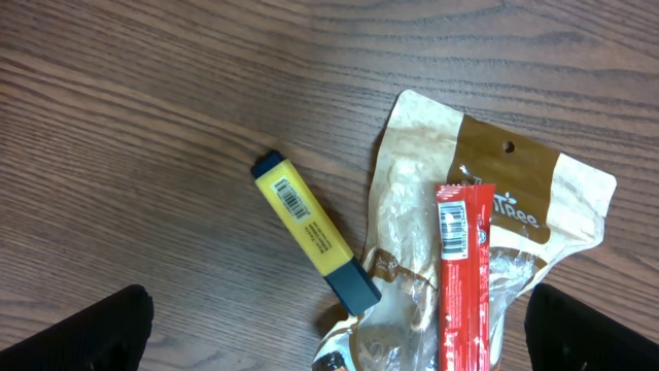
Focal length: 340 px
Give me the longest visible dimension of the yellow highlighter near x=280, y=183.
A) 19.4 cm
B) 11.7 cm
B
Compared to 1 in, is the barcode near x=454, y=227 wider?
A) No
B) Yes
A
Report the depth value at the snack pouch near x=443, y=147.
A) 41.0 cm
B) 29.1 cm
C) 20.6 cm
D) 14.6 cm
C
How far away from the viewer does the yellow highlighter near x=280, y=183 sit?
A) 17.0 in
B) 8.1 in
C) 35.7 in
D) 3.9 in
B
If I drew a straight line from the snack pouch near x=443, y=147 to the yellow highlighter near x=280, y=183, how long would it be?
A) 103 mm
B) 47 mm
A
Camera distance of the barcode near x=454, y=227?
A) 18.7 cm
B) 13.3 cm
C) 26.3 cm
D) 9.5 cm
A
